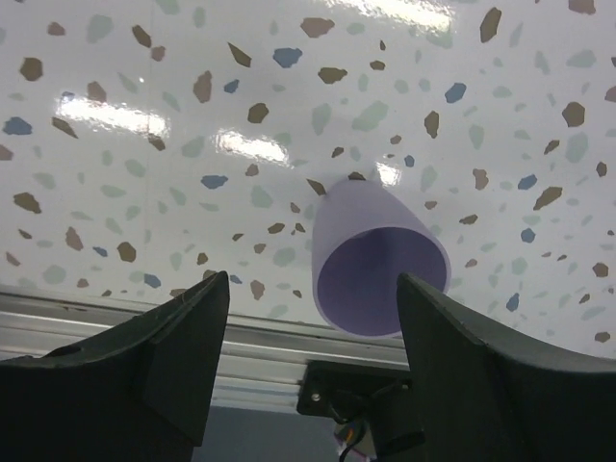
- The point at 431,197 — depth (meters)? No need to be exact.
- It's 0.31 meters away.
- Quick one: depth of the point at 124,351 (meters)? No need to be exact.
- It's roughly 0.07 meters from the lens.
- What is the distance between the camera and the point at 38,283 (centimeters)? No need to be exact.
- 31 centimeters, roughly.
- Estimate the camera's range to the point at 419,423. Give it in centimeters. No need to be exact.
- The depth is 35 centimeters.
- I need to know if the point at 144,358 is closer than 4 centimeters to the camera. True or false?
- False
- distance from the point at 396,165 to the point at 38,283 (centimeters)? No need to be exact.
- 31 centimeters
